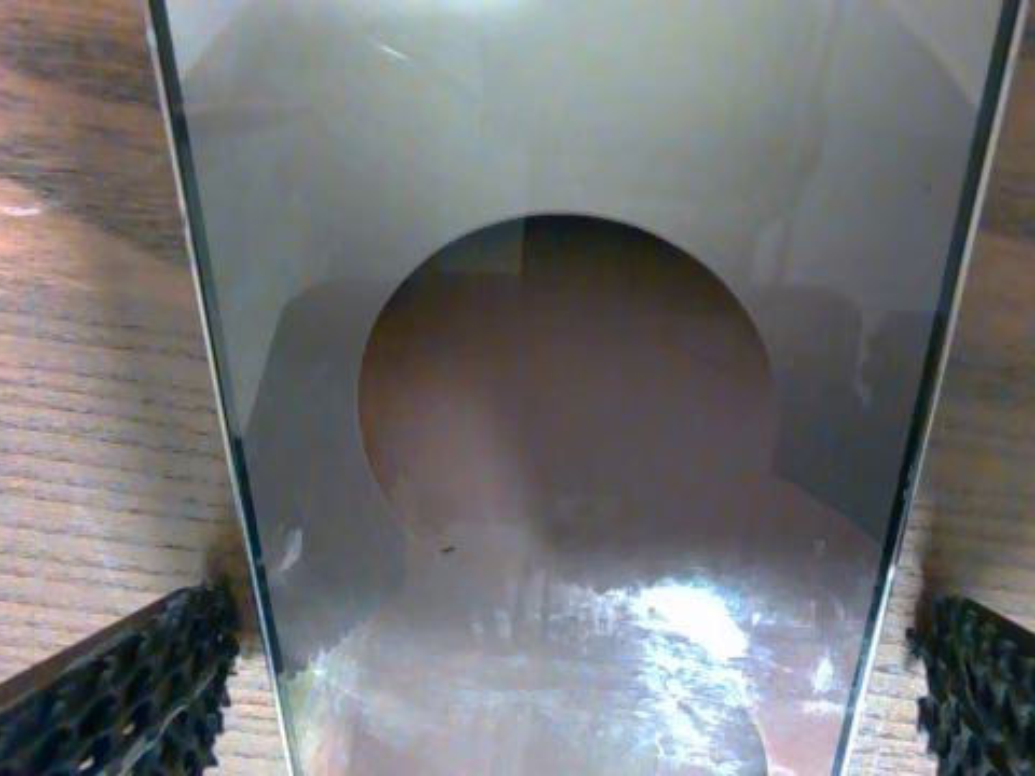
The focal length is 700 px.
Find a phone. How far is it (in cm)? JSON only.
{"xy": [578, 223], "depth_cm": 7.5}
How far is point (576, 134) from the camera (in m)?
0.071
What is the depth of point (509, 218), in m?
0.074
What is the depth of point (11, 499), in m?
0.091
